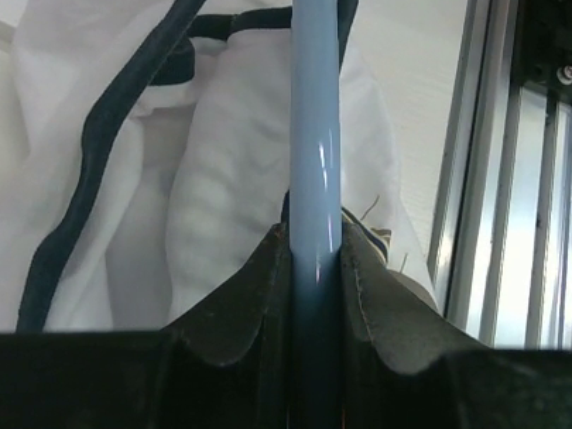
the point at column 74, row 67 range from camera: 23.9 centimetres.
proximity winner the point at column 472, row 178 vs the point at column 143, row 376: The point at column 143, row 376.
larger camera distance the point at column 435, row 270 or the point at column 307, row 395: The point at column 435, row 270.
3D distance between the point at column 74, row 67 and the point at column 390, row 164: 16.4 centimetres.
range to the point at column 439, row 261: 32.1 centimetres.
lens-to-point at column 390, row 164 distance: 29.7 centimetres.
